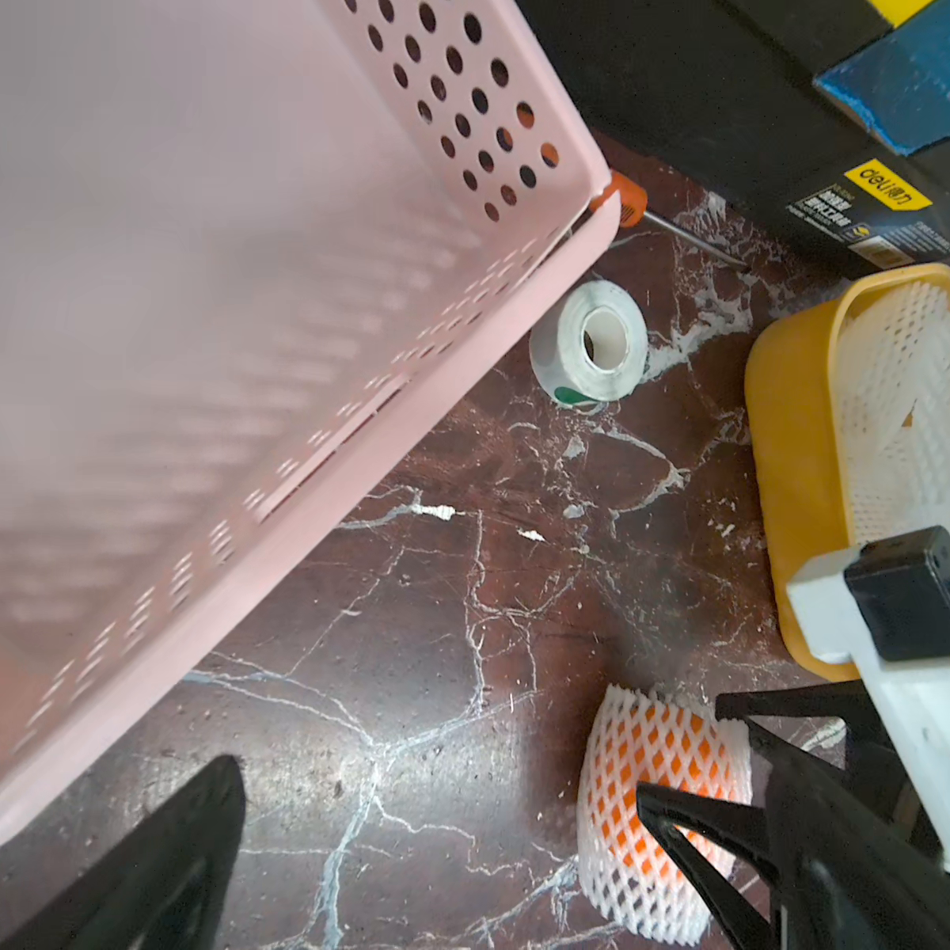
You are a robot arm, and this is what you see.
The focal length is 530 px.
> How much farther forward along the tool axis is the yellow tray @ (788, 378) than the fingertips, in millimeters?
roughly 228mm
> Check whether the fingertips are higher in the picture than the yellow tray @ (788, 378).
no
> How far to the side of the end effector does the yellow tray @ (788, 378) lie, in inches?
right 6.3in
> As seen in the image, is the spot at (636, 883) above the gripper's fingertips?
no
